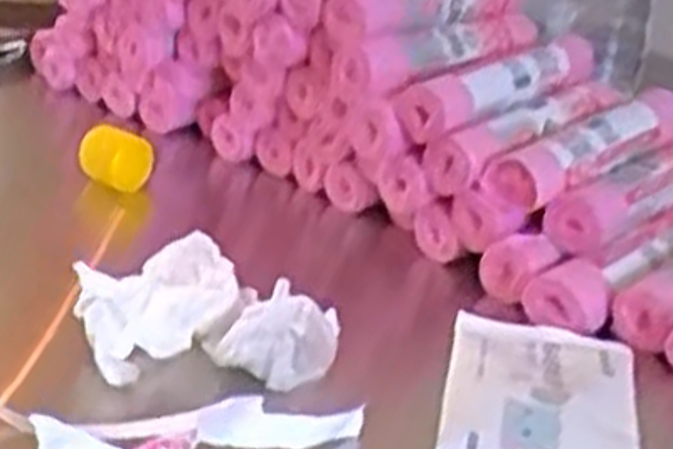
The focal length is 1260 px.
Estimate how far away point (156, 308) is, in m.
0.521
